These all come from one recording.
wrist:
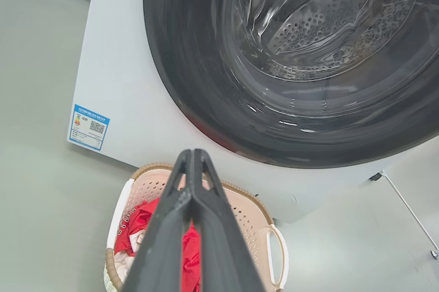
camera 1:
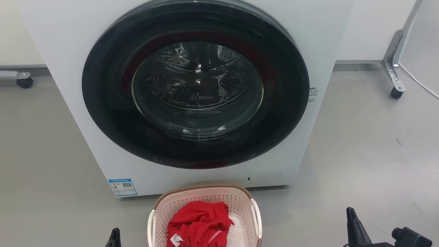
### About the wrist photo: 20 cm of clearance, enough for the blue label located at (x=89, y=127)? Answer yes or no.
Yes

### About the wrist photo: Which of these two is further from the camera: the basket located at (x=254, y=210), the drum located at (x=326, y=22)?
I'd go with the basket.

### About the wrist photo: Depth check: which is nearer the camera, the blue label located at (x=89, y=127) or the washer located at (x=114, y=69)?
The washer, I think.

